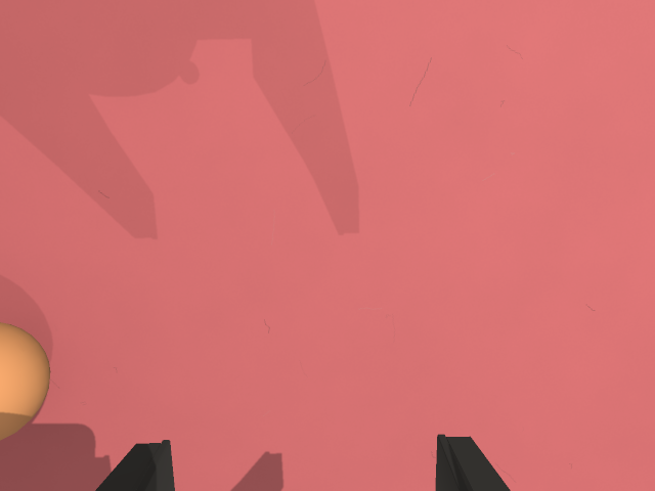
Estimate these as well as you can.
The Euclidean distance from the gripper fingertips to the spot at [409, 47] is 140 mm.
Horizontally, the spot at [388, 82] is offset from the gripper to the right.
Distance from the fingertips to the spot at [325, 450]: 96 mm.
